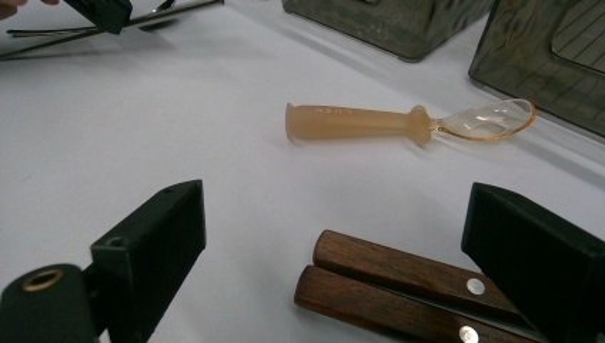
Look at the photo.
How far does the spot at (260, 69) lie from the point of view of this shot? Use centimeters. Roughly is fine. 23 cm
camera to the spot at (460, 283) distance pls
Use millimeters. 113 mm
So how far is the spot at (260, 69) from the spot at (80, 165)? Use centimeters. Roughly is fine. 13 cm
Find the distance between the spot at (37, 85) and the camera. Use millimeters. 256 mm
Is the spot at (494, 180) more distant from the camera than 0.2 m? No
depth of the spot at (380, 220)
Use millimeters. 143 mm
